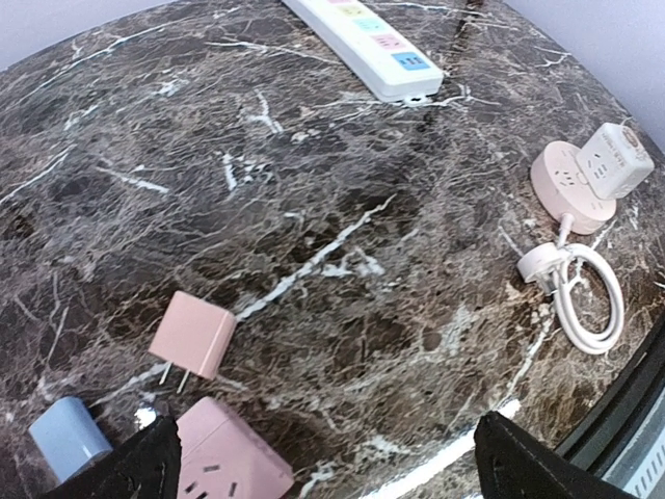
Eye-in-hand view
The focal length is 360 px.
### If every pixel's x is replaced by image width minus x, does the blue adapter seen at <68, 437> then sit to the right or left of the pink cube socket?
1) left
2) right
2

### Reading this photo right to left, which comes first, the small pink plug adapter seen at <192, 335> or the blue adapter seen at <68, 437>?
1) the blue adapter
2) the small pink plug adapter
2

### If you slide a sheet of paper up over the printed photo from its bottom edge, which of the pink cube socket or the small pink plug adapter seen at <192, 335> gets hidden first?
1) the pink cube socket
2) the small pink plug adapter
1

### Gust hitting the pink cube socket on its centre-facing side: would it move right or left in the photo?
1) right
2) left
2

